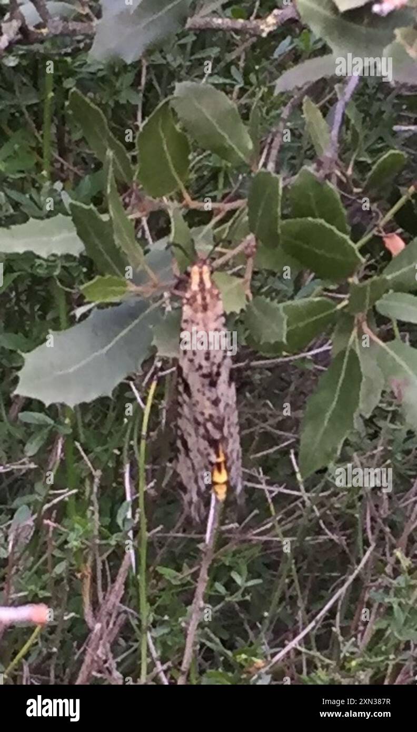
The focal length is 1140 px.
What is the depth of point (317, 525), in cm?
36.8
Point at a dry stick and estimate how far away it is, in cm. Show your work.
Pixel: (199, 596)
Opposite edges: (181, 685), (218, 502)
Size in the image = √((218 - 181)² + (685 - 502)²) = 187 px
Real size ≈ 5.4 cm
Depth = focal length × real size / size in the image = 1140 × 5.4 / 187 = 32.9 cm
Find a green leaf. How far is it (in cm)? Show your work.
Pixel: (89, 355)
Opposite edges: (22, 394), (158, 314)
Size in the image = √((158 - 22)² + (394 - 314)²) = 158 px
Real size ≈ 3.9 cm
Depth = focal length × real size / size in the image = 1140 × 3.9 / 158 = 28.1 cm
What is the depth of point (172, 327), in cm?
28.2
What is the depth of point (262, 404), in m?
0.369
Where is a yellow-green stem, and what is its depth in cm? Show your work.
Pixel: (145, 538)
Opposite edges: (142, 681), (156, 378)
Size in the image = √((156 - 142)² + (681 - 378)²) = 303 px
Real size ≈ 8.7 cm
Depth = focal length × real size / size in the image = 1140 × 8.7 / 303 = 32.7 cm
